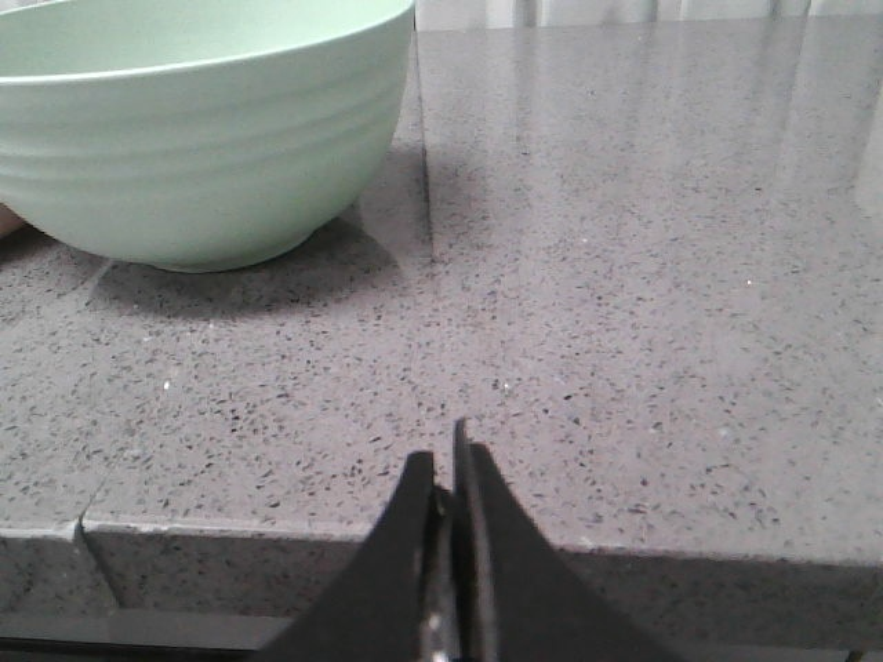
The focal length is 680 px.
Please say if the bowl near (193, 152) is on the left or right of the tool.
left

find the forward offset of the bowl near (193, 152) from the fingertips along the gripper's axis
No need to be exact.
about 12 centimetres

